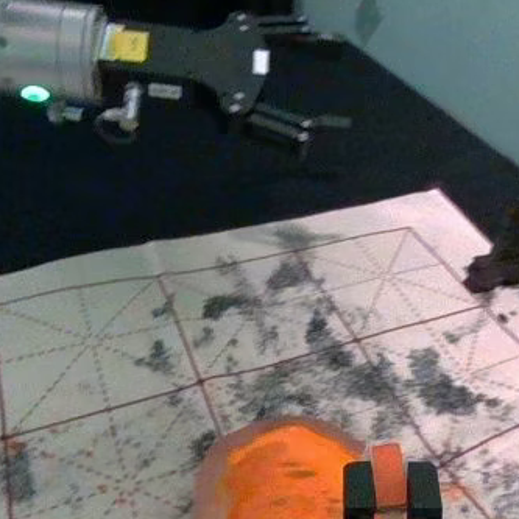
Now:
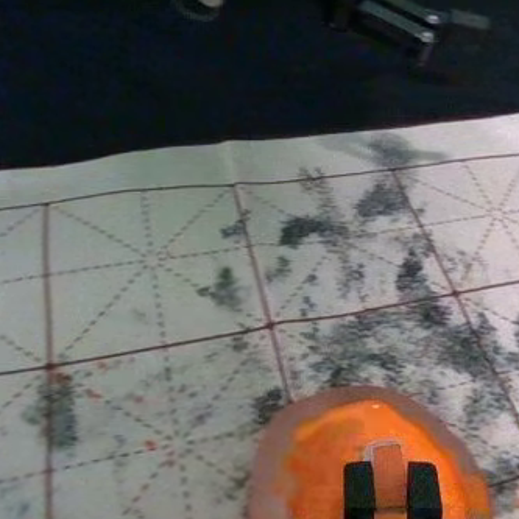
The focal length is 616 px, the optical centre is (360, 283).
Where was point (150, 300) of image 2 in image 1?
[93, 373]
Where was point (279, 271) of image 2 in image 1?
[204, 339]
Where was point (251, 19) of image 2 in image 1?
[164, 145]
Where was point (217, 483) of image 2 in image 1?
[164, 513]
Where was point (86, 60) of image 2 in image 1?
[19, 188]
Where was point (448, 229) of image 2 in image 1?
[346, 292]
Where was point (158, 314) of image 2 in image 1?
[101, 384]
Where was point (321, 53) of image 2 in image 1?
[227, 166]
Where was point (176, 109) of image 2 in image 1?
[104, 221]
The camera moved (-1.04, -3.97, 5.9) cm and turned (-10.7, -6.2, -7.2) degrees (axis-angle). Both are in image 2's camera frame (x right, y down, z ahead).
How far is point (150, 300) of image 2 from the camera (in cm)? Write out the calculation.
Match in image 1: (93, 373)
Lens distortion: small
Without the rotation = (93, 373) rotated by (10.7, 6.2, 7.2) degrees = (168, 228)
Disparity in y = 228 - 300 = -72 px
Pixels from centre = 228 - 283 = -55 px
Depth = (focal length × move down - pixels from centre × move ahead) / disparity = (616 × (-3.97) - (-55) × 5.9) / (-72) = (-2445.52 - (-324.5)) / (-72) = -2121.02 / (-72) = 29.5 cm
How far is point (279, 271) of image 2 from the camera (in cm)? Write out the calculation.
Match in image 1: (204, 339)
Lens distortion: small
Without the rotation = (204, 339) rotated by (10.7, 6.2, 7.2) degrees = (274, 208)
Disparity in y = 208 - 271 = -63 px
Pixels from centre = 208 - 283 = -75 px
Depth = (focal length × move down - pixels from centre × move ahead) / disparity = (616 × (-3.97) - (-75) × 5.9) / (-63) = (-2445.52 - (-442.5)) / (-63) = -2003.02 / (-63) = 31.8 cm
